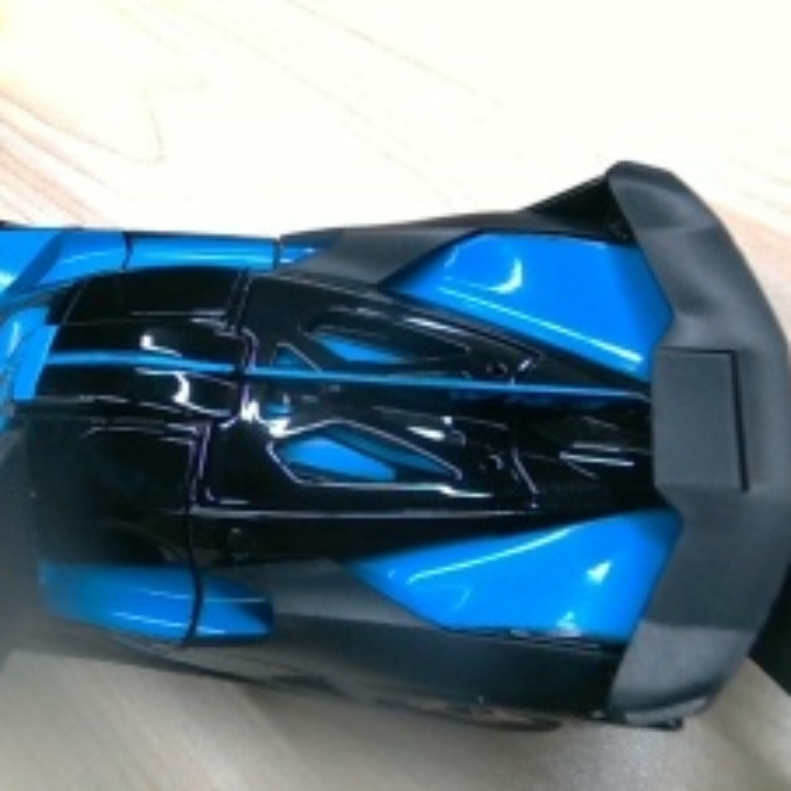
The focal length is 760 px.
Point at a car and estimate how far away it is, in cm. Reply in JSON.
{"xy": [411, 449], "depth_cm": 8.7}
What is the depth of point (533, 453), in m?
0.09
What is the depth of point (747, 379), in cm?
8.0
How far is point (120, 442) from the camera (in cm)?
8.9
